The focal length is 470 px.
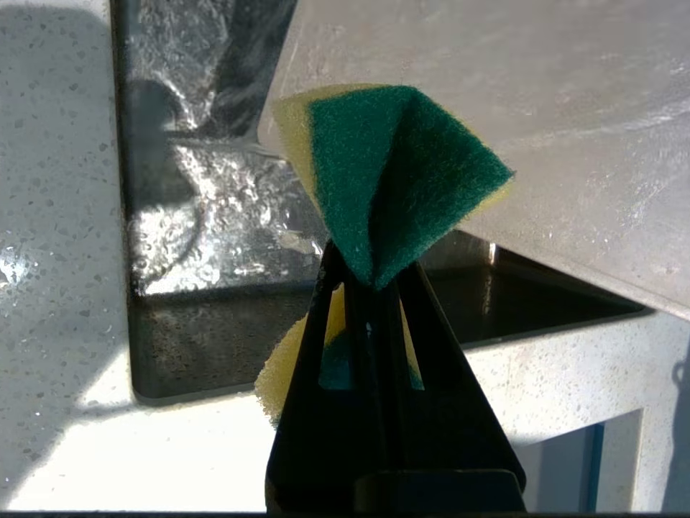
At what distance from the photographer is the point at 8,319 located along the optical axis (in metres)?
0.22

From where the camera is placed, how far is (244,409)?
0.29m

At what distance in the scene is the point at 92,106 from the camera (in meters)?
0.24

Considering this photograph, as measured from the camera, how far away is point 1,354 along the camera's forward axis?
0.22 m

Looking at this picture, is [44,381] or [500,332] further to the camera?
[500,332]

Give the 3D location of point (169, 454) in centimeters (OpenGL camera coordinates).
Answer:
(-10.3, -11.5, -26.8)

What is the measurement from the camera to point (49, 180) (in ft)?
0.76

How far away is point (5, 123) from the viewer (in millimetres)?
226

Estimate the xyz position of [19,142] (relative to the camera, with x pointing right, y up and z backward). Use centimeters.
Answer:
(-16.4, 5.9, -22.8)

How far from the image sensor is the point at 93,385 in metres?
0.24

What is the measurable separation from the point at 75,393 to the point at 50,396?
0.038 feet

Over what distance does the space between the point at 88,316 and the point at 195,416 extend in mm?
86

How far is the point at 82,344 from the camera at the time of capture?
0.24 metres

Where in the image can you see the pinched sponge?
[397, 165]

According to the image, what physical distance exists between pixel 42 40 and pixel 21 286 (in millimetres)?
126

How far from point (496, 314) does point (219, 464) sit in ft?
0.89

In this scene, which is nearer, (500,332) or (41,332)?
(41,332)
